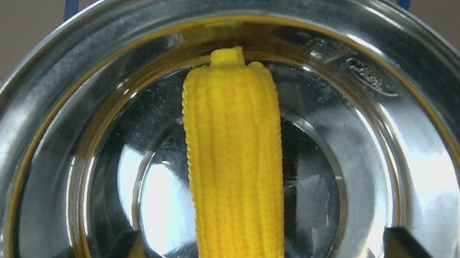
Determine the left-right offset of the lid from the fingertips. Report lengths in centimetres. A rough figure will do. Say it as you would aloud. ten centimetres left
Align with the corn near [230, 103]: left or right? left
I'd like the distance from the camera to the corn. Report lengths in centimetres. A rough figure will do. Say it as you would aloud. nineteen centimetres
So how far away from us is the lid in this picture in centimetres? A rough figure will do. Say it as you would aloud. twenty-one centimetres
